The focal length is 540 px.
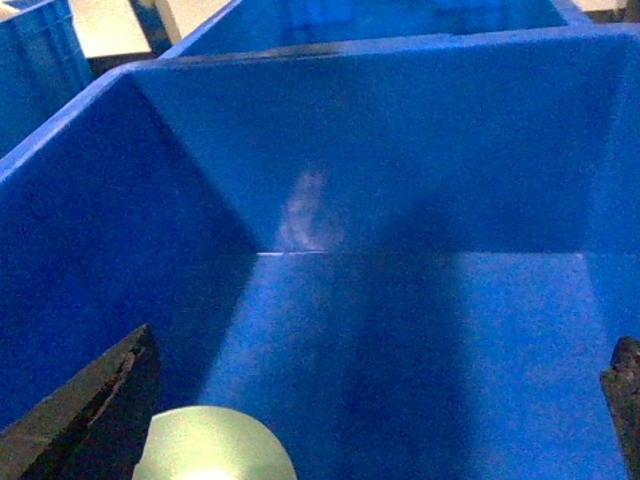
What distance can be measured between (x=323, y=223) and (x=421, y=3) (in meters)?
0.45

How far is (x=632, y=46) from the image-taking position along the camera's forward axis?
303 mm

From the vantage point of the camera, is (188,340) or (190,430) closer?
(190,430)

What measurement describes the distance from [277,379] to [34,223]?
0.582 feet

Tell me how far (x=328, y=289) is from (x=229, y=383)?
0.344 ft

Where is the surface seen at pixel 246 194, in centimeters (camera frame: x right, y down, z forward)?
(-5.8, -3.6, 43.1)

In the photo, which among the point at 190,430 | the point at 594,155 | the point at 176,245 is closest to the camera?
the point at 190,430

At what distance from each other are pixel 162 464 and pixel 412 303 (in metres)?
0.20

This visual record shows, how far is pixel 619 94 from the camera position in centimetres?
32.2

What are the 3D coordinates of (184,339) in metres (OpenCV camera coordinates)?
(-0.101, 0.074, 0.406)

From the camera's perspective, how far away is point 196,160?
0.42 meters

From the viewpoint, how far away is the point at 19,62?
717 mm

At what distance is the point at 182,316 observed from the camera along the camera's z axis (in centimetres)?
42.3

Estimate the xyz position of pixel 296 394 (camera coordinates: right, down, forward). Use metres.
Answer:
(-0.015, 0.101, 0.353)

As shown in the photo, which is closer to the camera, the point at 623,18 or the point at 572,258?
the point at 572,258

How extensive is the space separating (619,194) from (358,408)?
0.687 feet

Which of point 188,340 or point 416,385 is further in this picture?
point 188,340

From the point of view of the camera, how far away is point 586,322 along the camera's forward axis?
14.15 inches

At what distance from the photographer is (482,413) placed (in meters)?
0.32

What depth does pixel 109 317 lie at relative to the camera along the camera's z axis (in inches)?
13.99

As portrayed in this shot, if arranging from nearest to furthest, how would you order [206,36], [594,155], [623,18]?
[594,155], [206,36], [623,18]

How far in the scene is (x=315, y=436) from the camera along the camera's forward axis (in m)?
0.33

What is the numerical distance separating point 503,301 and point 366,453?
5.89 inches
